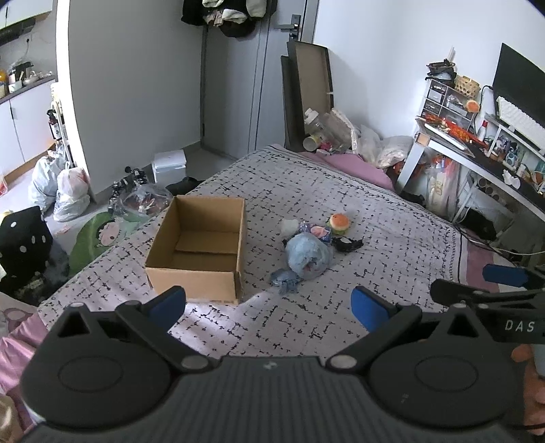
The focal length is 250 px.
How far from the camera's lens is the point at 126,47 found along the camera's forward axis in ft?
2.975

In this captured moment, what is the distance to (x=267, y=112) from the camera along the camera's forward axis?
1.376 meters

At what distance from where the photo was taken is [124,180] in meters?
1.255

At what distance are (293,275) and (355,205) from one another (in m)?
0.324

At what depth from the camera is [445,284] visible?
14.5cm

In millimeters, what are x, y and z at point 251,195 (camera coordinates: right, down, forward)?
(-47, -86, 667)

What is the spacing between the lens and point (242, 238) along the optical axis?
0.427 meters

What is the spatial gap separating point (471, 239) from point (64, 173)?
5.921ft

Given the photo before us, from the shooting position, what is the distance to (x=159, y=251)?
0.420 meters

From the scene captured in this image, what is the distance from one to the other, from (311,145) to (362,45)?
0.577 m

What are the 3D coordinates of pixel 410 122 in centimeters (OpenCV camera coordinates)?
(65.2, -48.5, 96.5)

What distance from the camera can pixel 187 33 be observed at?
3.782 feet

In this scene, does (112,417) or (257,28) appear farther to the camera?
(257,28)

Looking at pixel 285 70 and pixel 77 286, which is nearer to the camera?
pixel 77 286

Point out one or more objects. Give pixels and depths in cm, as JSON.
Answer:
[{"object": "burger plush", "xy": [338, 223], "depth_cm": 57.1}, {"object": "light blue fluffy cloth", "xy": [306, 257], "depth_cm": 43.7}]

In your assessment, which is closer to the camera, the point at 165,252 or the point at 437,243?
the point at 165,252

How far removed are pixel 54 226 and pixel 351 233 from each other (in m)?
1.479

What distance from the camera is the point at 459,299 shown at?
0.130 meters
